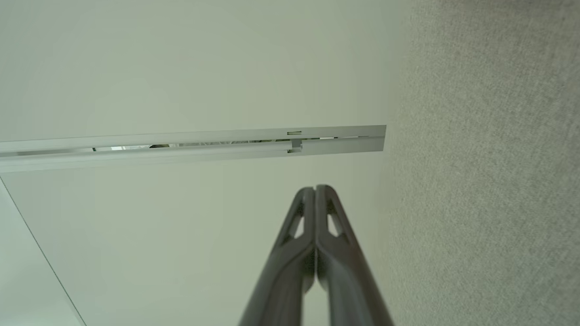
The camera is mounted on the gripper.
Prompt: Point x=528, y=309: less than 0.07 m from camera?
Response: Nope

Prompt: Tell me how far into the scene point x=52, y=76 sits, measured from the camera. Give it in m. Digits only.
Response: 0.736

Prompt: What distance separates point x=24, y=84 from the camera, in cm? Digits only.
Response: 74.5

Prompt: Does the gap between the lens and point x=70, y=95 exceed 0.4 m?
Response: Yep

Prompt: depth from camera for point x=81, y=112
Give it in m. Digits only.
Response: 0.779

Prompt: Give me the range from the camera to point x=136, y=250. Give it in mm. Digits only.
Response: 990

